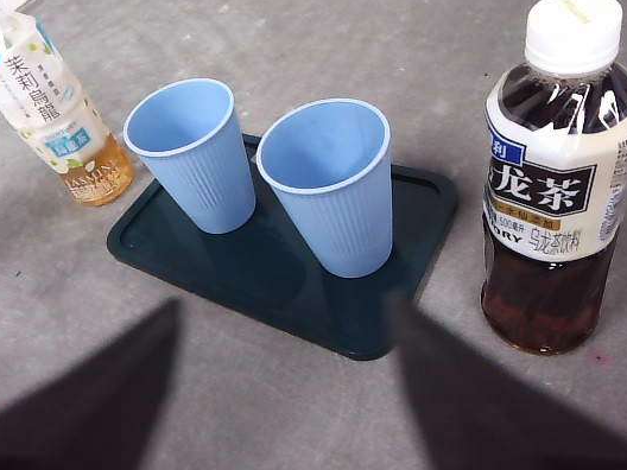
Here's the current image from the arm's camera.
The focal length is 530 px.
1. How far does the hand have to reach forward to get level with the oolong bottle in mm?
roughly 93 mm
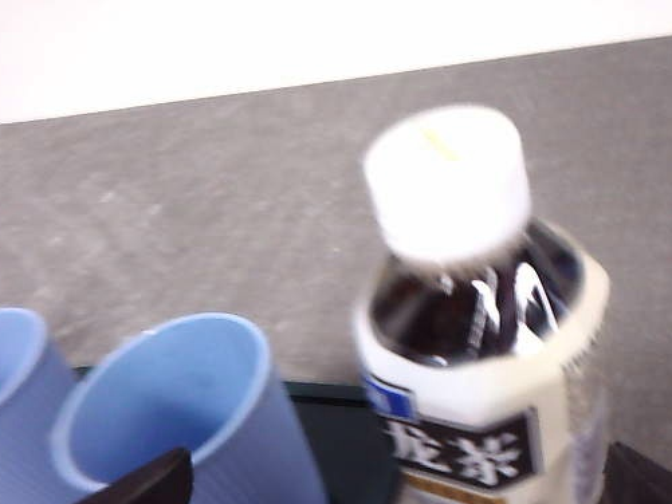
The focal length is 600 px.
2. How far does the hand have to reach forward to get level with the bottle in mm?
roughly 9 mm
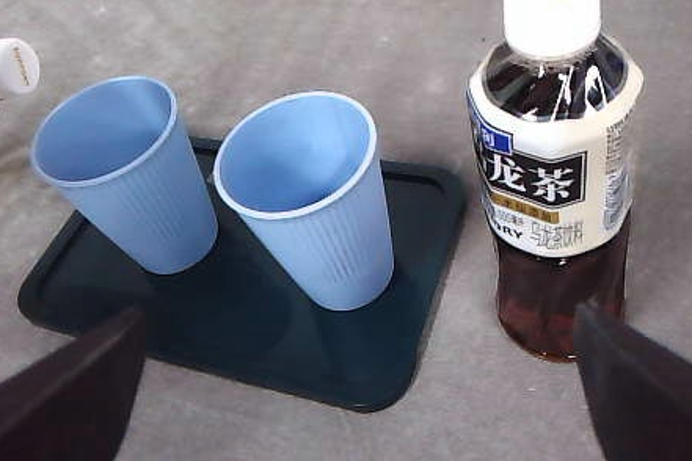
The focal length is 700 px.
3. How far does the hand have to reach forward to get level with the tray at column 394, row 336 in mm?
roughly 216 mm
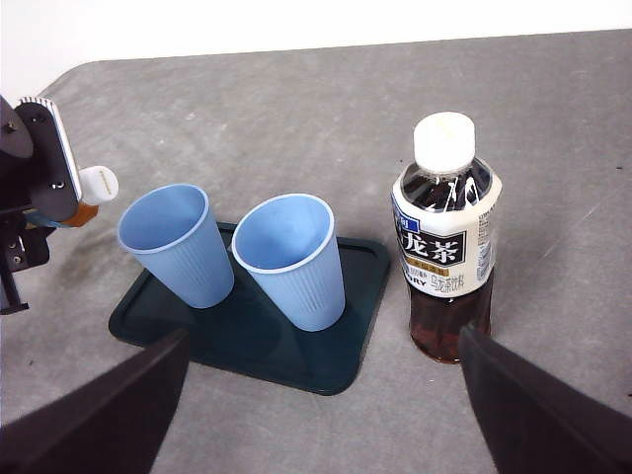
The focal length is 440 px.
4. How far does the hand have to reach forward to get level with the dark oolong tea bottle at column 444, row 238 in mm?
roughly 124 mm
